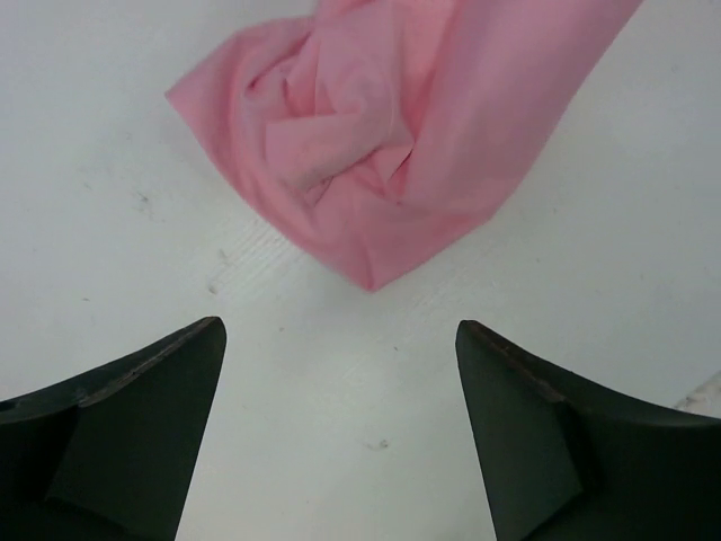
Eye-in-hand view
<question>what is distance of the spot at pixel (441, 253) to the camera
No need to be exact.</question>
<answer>34 cm</answer>
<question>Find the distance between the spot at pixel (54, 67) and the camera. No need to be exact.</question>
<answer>32 cm</answer>
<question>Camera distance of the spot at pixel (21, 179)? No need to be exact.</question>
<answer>34 cm</answer>
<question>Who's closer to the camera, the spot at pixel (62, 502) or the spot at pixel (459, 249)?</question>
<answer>the spot at pixel (62, 502)</answer>
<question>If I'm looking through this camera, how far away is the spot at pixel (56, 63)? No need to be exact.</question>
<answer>32 cm</answer>
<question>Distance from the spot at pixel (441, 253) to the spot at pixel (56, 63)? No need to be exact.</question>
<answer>32 cm</answer>
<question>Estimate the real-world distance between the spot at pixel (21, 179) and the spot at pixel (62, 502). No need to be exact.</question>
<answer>36 cm</answer>
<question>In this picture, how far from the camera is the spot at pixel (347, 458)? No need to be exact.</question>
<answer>37 cm</answer>
